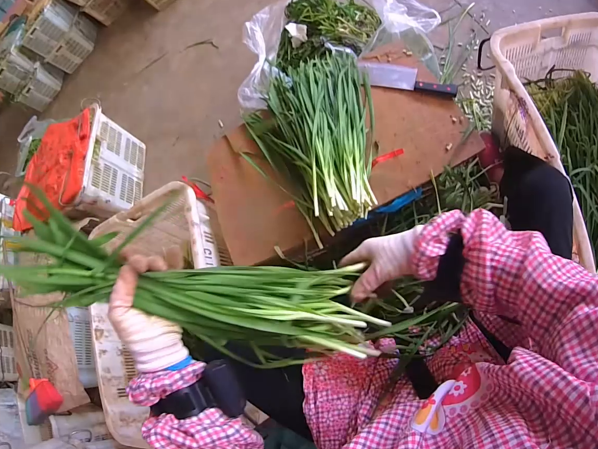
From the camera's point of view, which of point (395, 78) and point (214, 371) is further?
point (395, 78)

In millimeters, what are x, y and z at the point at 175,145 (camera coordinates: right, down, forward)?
(-576, -364, 1386)

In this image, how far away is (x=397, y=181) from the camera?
62.0cm

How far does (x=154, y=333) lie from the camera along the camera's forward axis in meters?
0.314

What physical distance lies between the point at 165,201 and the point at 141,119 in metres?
1.127

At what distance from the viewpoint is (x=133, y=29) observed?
2.060m

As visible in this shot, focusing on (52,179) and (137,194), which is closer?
(52,179)

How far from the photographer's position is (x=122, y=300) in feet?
0.984

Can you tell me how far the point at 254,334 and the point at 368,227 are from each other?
1.554ft

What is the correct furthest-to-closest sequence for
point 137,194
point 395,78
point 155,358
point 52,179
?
point 137,194 > point 52,179 > point 395,78 > point 155,358

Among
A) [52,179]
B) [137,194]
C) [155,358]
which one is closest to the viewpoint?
[155,358]

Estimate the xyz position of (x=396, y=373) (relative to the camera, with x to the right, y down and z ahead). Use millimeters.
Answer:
(159, 239, 458)

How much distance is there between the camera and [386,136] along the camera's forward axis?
2.147 ft

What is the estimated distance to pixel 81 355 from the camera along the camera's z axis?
3.110ft

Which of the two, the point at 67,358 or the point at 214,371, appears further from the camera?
the point at 67,358

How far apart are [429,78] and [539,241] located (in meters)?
0.489

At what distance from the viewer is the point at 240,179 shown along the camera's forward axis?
2.524 ft

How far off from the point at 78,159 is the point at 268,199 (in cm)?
81.2

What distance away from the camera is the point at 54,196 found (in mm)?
1025

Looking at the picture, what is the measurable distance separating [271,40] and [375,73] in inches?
17.73

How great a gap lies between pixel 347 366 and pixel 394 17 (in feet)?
2.813

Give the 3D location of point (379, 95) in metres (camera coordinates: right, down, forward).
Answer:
(0.190, -0.291, 0.683)

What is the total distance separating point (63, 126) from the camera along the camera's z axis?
3.737 feet
